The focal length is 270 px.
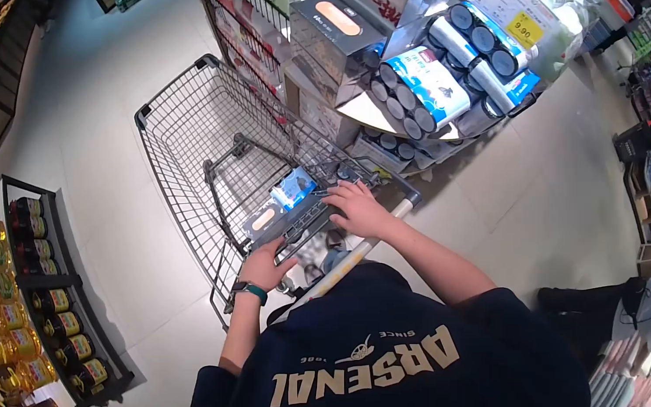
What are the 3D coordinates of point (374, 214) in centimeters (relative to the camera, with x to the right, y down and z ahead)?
(9.2, 2.1, 50.5)

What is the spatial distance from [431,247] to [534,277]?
161.8 centimetres

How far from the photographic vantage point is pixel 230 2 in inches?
27.55

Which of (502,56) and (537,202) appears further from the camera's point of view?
(537,202)

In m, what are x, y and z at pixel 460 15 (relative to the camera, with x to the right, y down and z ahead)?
(0.237, -0.333, 0.347)

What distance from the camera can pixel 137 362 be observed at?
3.696 feet

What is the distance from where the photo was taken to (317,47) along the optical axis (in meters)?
0.404

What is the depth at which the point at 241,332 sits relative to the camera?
1.419 feet

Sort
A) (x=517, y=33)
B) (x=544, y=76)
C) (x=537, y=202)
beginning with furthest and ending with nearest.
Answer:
(x=537, y=202), (x=544, y=76), (x=517, y=33)

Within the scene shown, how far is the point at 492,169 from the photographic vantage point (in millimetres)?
1521

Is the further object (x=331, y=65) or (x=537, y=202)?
(x=537, y=202)

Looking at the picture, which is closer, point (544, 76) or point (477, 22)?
point (477, 22)

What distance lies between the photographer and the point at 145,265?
145.8cm

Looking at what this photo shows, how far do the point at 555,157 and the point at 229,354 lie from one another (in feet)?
7.898

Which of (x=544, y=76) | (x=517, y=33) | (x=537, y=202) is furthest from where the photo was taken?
(x=537, y=202)

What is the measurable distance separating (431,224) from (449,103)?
3.989 feet

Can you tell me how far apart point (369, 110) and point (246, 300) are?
0.439 m

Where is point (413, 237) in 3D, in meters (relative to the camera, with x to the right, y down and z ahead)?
(0.154, 0.061, 0.455)

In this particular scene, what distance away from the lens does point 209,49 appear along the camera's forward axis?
151.3 cm

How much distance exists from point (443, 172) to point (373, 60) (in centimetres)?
122.3

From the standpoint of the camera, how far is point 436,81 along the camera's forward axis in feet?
1.404

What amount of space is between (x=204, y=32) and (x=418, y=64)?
68.83 inches

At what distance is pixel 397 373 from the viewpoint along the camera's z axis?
8.90 inches
